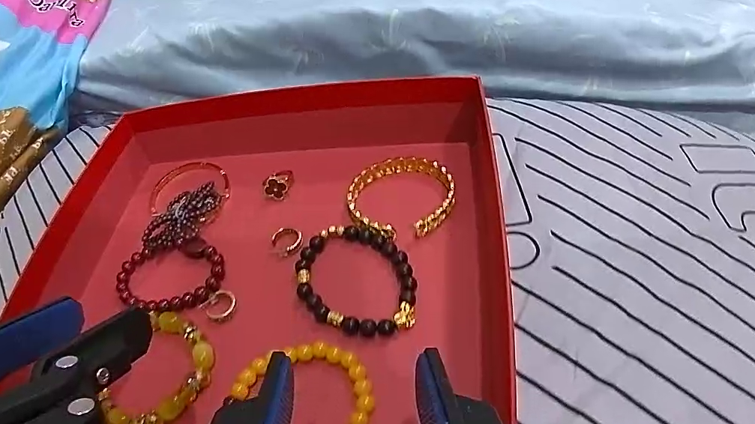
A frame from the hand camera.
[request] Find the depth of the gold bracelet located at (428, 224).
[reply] Maybe 23.7 centimeters.
